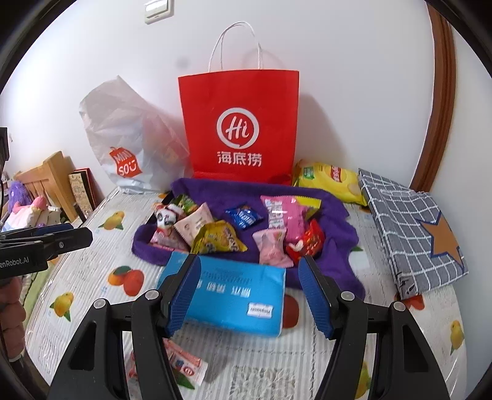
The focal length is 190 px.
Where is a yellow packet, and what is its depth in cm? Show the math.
Location: (218, 238)
Edge pixels: (216, 220), (219, 252)
Size in pixels = √((219 - 216)² + (252 - 220)²) = 32 px
True size ≈ 5.1 cm
Distance from the camera = focal length × true size / size in pixels = 190 × 5.1 / 32 = 30.3 cm
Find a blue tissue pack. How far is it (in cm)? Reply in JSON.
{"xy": [237, 295], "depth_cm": 19.4}
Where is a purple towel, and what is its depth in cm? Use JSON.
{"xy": [338, 240], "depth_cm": 27.8}
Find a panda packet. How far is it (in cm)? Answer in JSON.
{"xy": [164, 217], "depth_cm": 28.1}
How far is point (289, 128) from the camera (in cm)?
31.9
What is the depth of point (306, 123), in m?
0.427
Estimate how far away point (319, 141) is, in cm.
44.9
